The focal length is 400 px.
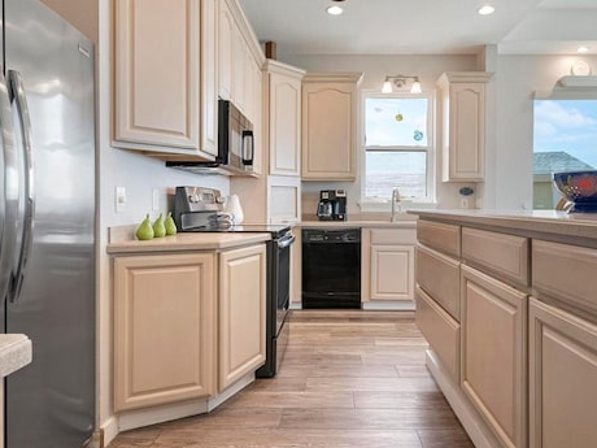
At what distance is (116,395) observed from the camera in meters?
1.94

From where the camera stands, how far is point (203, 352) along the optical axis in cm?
203

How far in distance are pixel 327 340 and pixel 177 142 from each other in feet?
6.31

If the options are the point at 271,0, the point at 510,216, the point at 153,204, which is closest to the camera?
the point at 510,216

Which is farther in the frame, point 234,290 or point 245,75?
point 245,75

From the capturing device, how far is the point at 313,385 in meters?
2.44

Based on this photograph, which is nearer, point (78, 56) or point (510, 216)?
point (510, 216)

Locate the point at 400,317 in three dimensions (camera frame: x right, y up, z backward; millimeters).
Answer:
(994, -899, -3904)

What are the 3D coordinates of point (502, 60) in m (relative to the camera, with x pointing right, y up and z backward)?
(2.30, 1.84, -4.30)

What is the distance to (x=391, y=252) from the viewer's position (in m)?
4.11

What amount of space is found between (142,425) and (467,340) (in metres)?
1.56

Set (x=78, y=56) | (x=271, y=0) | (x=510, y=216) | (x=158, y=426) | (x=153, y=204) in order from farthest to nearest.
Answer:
(x=271, y=0), (x=153, y=204), (x=158, y=426), (x=78, y=56), (x=510, y=216)

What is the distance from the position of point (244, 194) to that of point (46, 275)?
2660mm

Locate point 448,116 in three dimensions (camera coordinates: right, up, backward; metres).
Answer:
(1.63, 1.17, -4.21)

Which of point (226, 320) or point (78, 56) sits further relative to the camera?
point (226, 320)

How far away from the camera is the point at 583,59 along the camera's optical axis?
166 inches

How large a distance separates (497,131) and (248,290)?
3491 mm

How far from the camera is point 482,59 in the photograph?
13.8 ft

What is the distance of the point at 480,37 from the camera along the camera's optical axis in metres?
3.91

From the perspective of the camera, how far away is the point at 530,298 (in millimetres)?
1155

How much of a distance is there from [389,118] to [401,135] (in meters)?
0.24

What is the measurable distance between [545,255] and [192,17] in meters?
2.02

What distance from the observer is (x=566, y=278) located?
0.97 m
